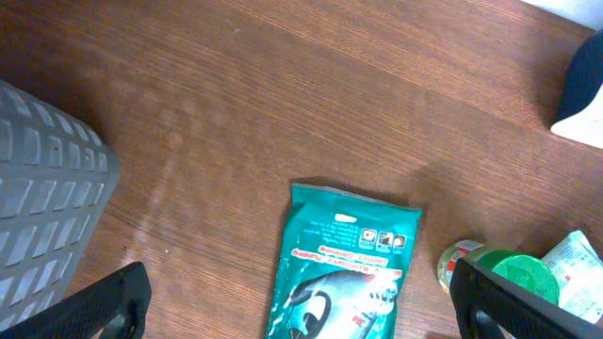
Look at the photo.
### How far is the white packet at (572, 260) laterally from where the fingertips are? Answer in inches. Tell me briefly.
Maybe 11.2 inches to the right.

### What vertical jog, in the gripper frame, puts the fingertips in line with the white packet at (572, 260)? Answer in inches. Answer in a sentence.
The TCP, moving up or down in the end effector's frame to center on the white packet at (572, 260), needs to go 6.0 inches down.

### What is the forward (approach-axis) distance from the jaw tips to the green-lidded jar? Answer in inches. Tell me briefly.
4.9 inches more.

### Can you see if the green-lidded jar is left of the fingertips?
No.

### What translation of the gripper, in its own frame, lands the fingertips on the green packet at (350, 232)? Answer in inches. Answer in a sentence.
Using the gripper's own axes, the move from the fingertips to the green packet at (350, 232) is 2.0 inches to the right, 4.8 inches down and 7.2 inches forward.

